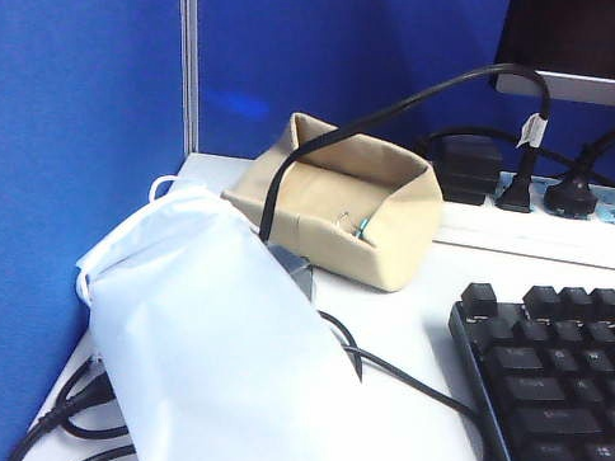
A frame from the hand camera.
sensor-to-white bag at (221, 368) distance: 24.4 centimetres
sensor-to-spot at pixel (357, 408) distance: 22.8 centimetres
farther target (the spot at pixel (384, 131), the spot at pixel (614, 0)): the spot at pixel (384, 131)
